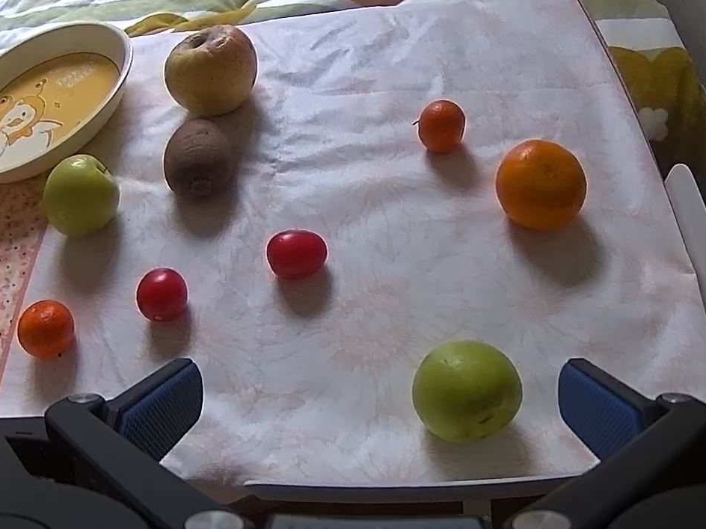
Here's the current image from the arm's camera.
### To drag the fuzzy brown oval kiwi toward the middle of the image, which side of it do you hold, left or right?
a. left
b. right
b. right

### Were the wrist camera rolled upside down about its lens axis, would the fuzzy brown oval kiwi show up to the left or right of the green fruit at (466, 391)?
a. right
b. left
a. right

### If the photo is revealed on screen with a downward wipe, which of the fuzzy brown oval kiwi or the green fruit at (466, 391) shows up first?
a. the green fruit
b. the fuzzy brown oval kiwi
b. the fuzzy brown oval kiwi

